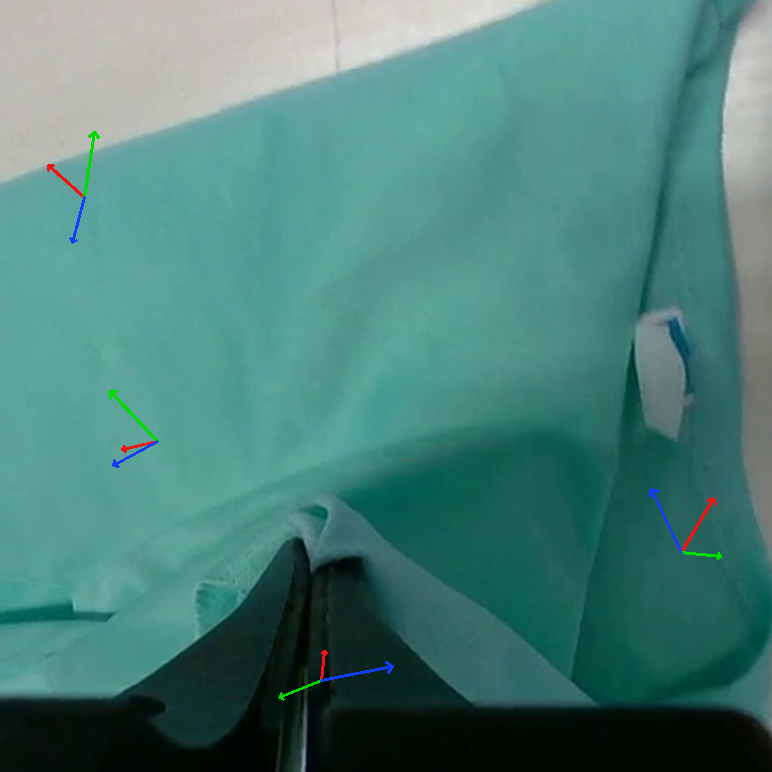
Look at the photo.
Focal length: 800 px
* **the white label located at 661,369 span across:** 0.012 metres
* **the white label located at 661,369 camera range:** 0.197 metres
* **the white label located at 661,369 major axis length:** 0.033 metres
